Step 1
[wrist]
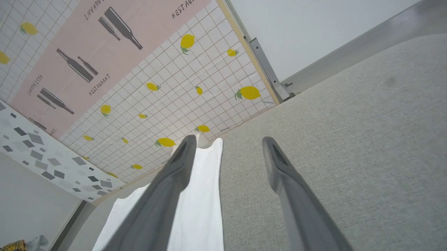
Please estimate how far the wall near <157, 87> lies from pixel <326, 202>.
About 84.5 cm, straight-line.
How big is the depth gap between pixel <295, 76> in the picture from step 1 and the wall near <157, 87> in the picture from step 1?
Estimated 13.3 cm.
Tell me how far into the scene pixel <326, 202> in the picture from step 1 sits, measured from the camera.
It's about 17.5 cm away.
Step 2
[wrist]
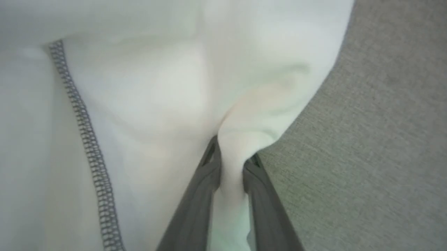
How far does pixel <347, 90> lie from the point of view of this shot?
Roughly 8.6 cm.
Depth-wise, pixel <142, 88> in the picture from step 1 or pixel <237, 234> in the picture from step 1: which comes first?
Pretty sure it's pixel <237, 234> in the picture from step 1.
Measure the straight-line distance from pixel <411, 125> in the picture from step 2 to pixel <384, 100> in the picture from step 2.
approx 1.9 cm
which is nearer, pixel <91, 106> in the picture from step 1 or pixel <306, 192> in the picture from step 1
Pixel <306, 192> in the picture from step 1 is closer.
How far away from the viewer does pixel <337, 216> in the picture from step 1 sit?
Depth: 16.1 cm.
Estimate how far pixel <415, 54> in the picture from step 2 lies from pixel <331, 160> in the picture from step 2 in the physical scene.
Around 6.9 cm.
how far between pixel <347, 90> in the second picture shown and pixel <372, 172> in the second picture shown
Best guess: 4.4 cm.
